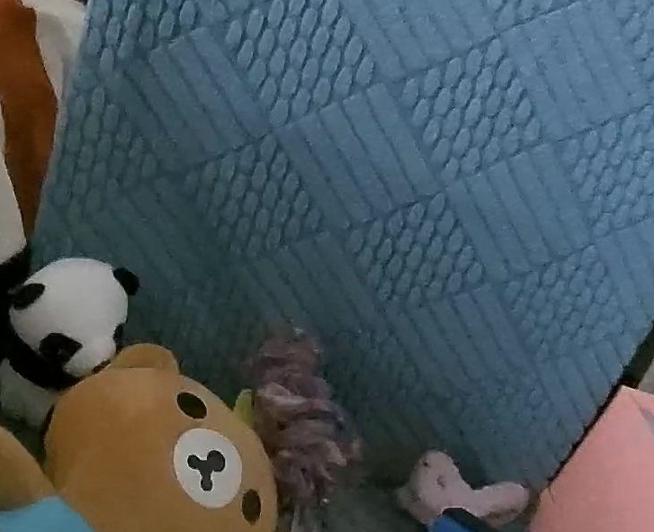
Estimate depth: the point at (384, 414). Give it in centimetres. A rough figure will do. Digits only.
42

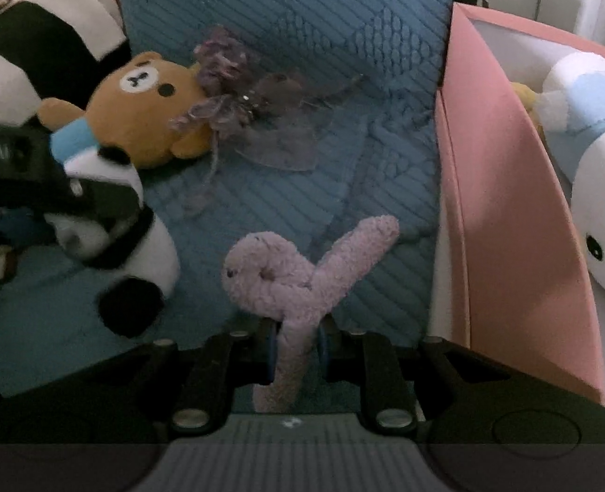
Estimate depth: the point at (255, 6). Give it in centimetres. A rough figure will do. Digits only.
29

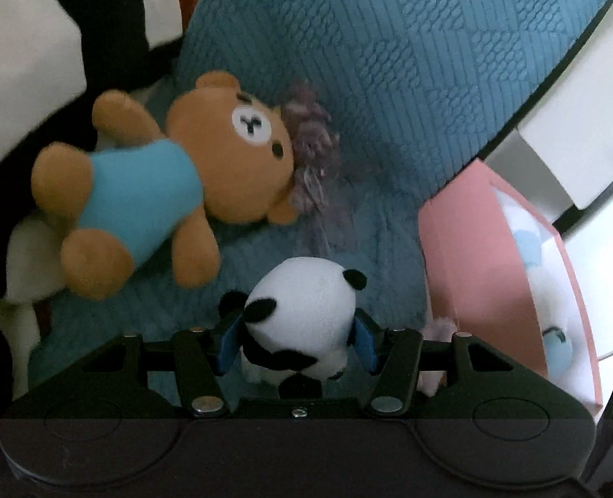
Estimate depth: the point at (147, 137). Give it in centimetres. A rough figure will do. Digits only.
18

